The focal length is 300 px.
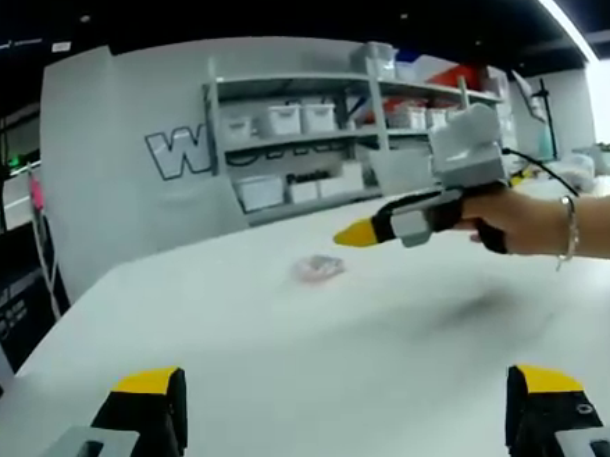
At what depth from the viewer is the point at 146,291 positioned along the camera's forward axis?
595 mm

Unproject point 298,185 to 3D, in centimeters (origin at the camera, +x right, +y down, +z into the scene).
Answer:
(-7.4, -43.2, 294.6)

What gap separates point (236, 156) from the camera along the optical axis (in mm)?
3074

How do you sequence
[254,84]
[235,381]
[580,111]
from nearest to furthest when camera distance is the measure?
[235,381]
[254,84]
[580,111]

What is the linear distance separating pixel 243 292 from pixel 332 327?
0.212 m

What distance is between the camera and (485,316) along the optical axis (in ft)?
0.802

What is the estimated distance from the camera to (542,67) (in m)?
3.860

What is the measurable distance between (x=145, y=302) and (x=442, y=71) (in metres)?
5.584

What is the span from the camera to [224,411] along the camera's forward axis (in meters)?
0.195

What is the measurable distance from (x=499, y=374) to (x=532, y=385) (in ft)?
0.428

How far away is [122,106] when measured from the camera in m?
2.489

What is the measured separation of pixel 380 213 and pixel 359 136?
315.1cm

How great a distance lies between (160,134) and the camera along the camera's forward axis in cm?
272.3

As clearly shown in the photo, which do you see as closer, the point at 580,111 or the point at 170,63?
the point at 170,63

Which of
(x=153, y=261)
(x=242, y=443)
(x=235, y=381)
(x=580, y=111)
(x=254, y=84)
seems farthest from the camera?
(x=580, y=111)

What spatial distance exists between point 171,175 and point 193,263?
2401mm

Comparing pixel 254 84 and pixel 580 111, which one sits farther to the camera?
pixel 580 111

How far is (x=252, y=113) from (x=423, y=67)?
3167 millimetres

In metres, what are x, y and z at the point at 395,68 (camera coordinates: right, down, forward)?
(1.119, -2.144, 3.361)

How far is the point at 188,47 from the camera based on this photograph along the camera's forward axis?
271.9 cm

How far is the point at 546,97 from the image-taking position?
165.6 cm

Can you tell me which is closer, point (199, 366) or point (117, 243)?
point (199, 366)

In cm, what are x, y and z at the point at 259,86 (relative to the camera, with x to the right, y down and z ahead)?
(-48.6, -138.7, 264.2)
